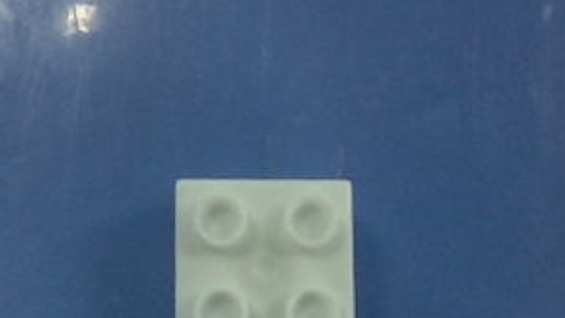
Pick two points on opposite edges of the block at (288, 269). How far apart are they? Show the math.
Real size ≈ 3.1 cm
Endpoints: (175, 269), (352, 269)
Size in pixels = 352 − 175 = 177 px
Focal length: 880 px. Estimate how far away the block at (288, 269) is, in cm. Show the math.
Depth = focal length × real size / size in pixels = 880 × 3.1 / 177 = 15.4 cm
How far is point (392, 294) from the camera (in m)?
0.18
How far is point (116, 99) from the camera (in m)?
0.18
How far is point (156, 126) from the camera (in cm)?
17.8
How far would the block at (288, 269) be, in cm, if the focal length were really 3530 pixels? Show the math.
Depth = focal length × real size / size in pixels = 3530 × 3.1 / 177 = 61.8 cm
